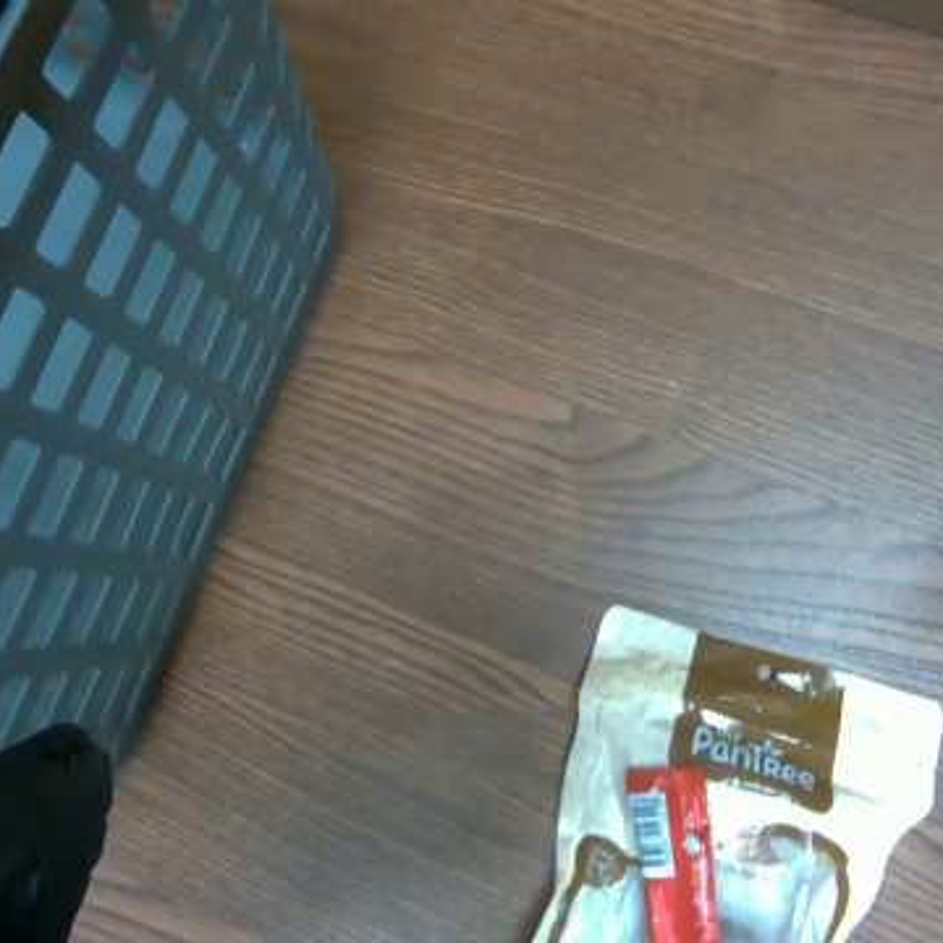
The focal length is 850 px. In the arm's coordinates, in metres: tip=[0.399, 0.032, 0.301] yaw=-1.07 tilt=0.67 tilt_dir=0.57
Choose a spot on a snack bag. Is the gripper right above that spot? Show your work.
Snack bag: at (753, 758)
Going straight down, the gripper lands at: (575, 683)
Gap right in the image: about 0.076 m
Gap up in the image: about -0.030 m
Image right, in the arm's axes = (cos(yaw), sin(yaw)) = (cos(-1.07), sin(-1.07)) = (0.480, -0.877)
Image up, in the arm's axes = (-sin(yaw), cos(yaw)) = (0.877, 0.480)
Move = gap right * image right + gap up * image up = 0.076 * (0.480, -0.877) + (-0.030) * (0.877, 0.480) = (0.010, -0.081) m
Goal = tip + move = (0.399, 0.032) + (0.010, -0.081) = (0.409, -0.049) m
Length of the move = sqrt(0.010^2 + (-0.081)^2) = 0.082 m
Lined up (within 0.02 m)? 0.082 >= 0.02, so no
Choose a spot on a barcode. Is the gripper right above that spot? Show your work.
Barcode: at (648, 802)
Going straight down, the gripper lands at: (575, 683)
Gap right in the image: about 0.031 m
Gap up in the image: about -0.048 m
Image right, in the arm's axes = (cos(yaw), sin(yaw)) = (cos(-1.07), sin(-1.07)) = (0.480, -0.877)
Image up, in the arm's axes = (-sin(yaw), cos(yaw)) = (0.877, 0.480)
Move = gap right * image right + gap up * image up = 0.031 * (0.480, -0.877) + (-0.048) * (0.877, 0.480) = (-0.027, -0.050) m
Goal = tip + move = (0.399, 0.032) + (-0.027, -0.050) = (0.372, -0.018) m
Length of the move = sqrt((-0.027)^2 + (-0.050)^2) = 0.057 m
Lined up (within 0.02 m)? 0.057 >= 0.02, so no
